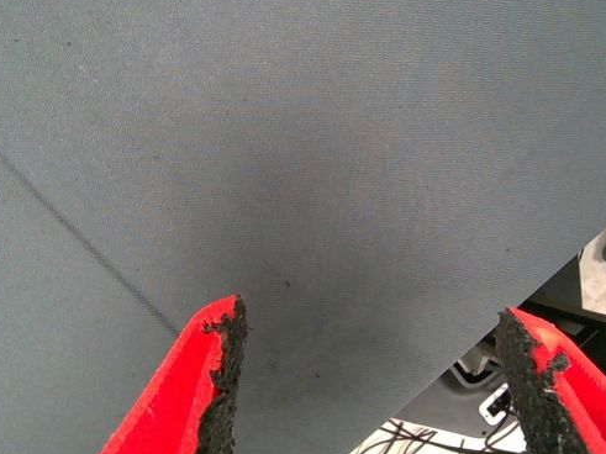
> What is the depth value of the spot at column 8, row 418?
about 197 millimeters
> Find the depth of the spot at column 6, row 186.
about 180 millimeters
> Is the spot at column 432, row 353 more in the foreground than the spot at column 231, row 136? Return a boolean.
false
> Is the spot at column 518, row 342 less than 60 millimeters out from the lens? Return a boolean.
false
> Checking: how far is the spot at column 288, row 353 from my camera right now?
about 214 millimeters
